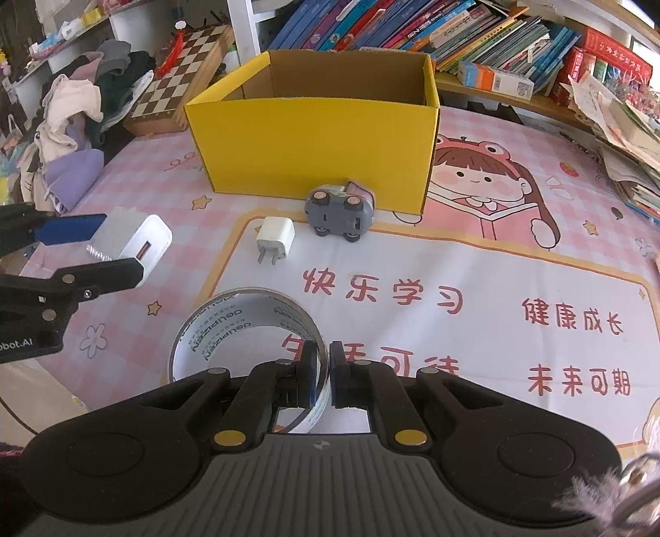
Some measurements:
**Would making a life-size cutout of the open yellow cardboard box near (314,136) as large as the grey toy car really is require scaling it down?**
yes

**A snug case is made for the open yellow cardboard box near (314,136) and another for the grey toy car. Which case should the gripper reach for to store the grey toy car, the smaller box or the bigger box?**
the smaller box

